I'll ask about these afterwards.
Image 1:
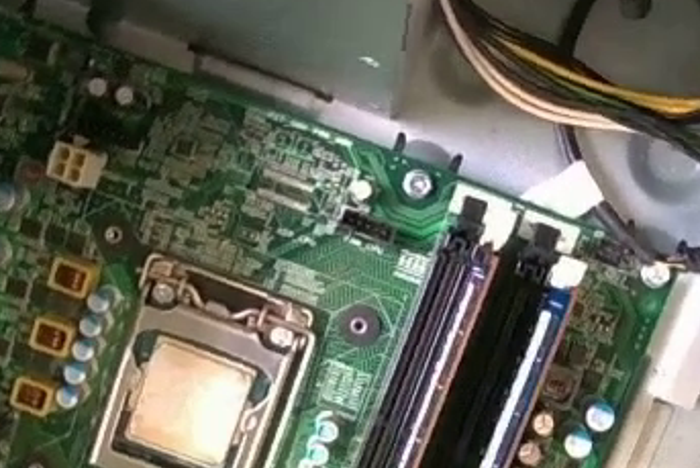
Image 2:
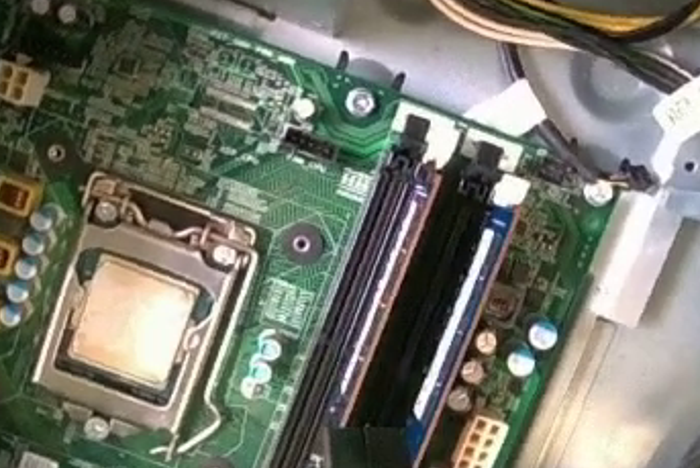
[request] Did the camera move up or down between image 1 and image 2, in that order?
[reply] Down.
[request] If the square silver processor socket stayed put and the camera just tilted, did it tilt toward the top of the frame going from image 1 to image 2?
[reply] No.
